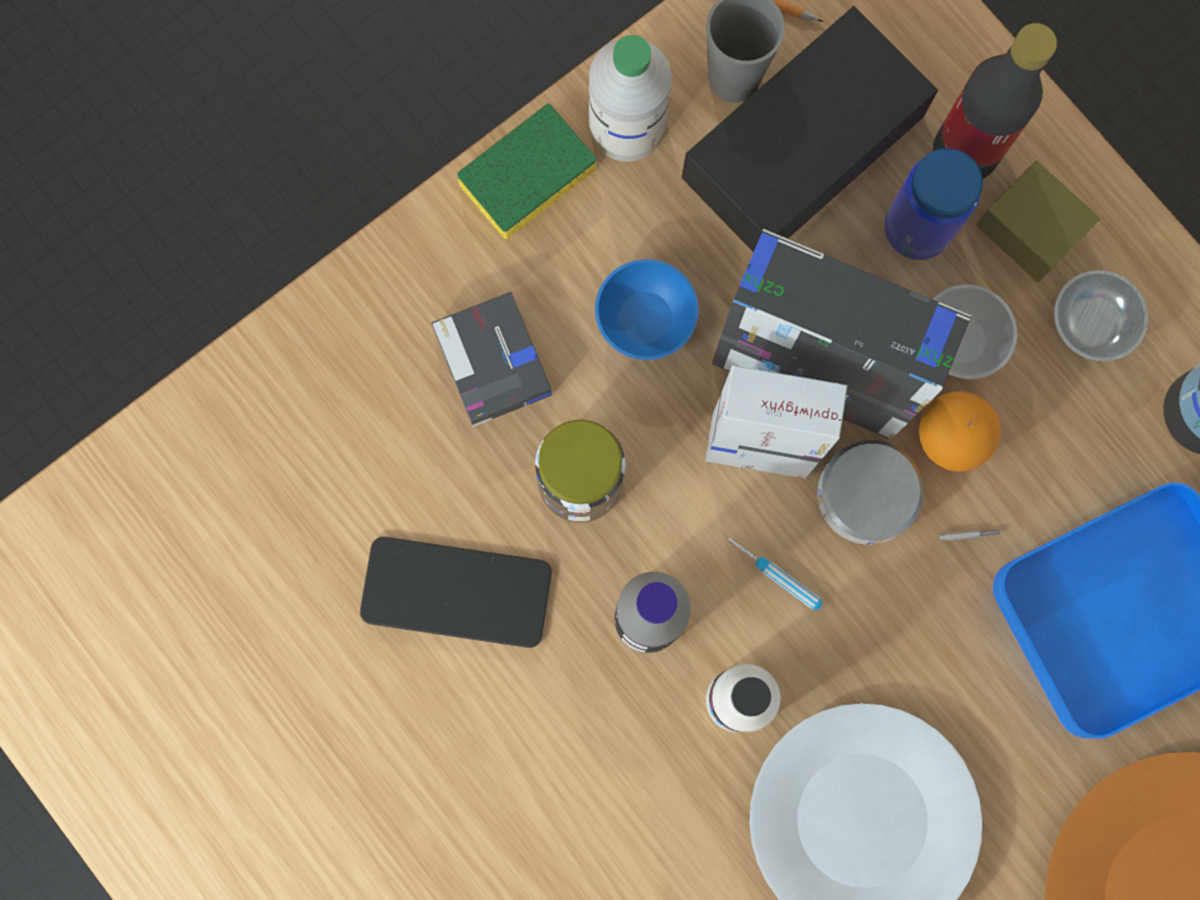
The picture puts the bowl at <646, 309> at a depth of 1.44 meters.
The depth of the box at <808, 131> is 1.40 meters.
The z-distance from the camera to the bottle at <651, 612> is 1.22 meters.
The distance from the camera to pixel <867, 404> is 1.35 meters.
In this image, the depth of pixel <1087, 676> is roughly 1.39 meters.
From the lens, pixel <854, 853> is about 1.36 meters away.
